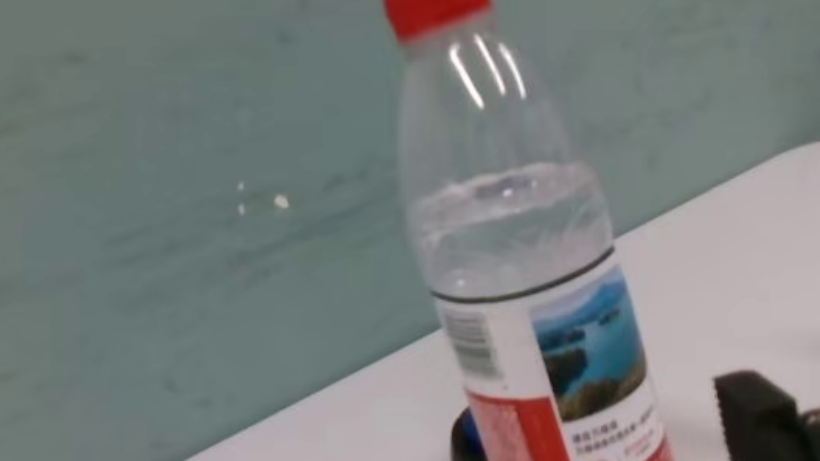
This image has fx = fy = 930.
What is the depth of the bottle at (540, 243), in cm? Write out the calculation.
Actual size ≈ 6.2 cm
Opposite edges: (426, 282), (609, 220)
Size in the image = √((609 − 426)² + (282 − 220)²) = 193 px
Distance = focal length × actual size / size in the image = 930 × 6.2 / 193 = 29.9 cm
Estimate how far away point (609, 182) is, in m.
0.695
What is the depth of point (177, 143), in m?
0.543
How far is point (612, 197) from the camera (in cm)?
69.7
